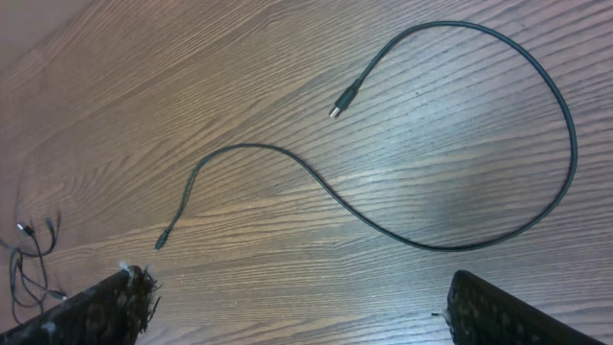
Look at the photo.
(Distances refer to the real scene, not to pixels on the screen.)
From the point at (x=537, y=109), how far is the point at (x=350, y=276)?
10.0 inches
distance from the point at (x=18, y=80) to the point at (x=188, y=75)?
16.9 inches
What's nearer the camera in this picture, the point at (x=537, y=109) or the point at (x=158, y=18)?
the point at (x=537, y=109)
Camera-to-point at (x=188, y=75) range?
17.1 inches
